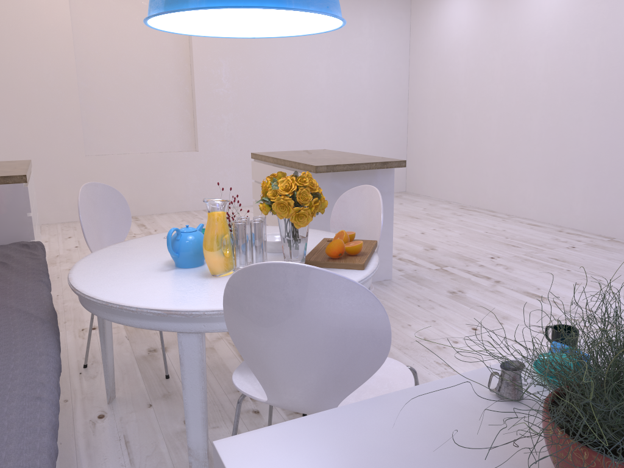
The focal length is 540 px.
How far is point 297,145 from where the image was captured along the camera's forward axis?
6.86 metres

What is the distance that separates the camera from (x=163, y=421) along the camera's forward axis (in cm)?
210

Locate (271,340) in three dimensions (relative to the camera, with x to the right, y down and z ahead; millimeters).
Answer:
(-97, 256, 1292)

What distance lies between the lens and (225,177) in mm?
6541

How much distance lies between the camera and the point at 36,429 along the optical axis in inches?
48.0

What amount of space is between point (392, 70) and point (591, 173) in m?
3.14

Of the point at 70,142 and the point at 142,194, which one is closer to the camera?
the point at 70,142

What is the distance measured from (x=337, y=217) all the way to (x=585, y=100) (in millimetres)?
3617

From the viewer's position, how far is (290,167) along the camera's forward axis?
11.7ft

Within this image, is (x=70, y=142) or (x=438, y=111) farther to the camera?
(x=438, y=111)

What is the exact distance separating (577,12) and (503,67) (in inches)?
38.4

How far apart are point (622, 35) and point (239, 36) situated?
4.17m

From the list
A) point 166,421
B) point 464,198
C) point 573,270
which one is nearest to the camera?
point 166,421

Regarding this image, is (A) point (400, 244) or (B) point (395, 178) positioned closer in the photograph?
(A) point (400, 244)

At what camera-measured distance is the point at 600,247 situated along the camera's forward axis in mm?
4572

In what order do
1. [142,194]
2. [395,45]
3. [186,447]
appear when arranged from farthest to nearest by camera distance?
[395,45]
[142,194]
[186,447]

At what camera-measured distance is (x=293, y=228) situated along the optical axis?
1830 millimetres

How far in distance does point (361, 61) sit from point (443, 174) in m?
1.82

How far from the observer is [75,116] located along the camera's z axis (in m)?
5.71

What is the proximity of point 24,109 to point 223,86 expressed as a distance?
211 centimetres

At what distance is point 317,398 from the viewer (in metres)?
1.31

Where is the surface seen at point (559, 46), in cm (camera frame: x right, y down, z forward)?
(238, -180, 518)

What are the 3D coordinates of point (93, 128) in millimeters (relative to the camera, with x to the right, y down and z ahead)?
(-2397, -1160, 5929)
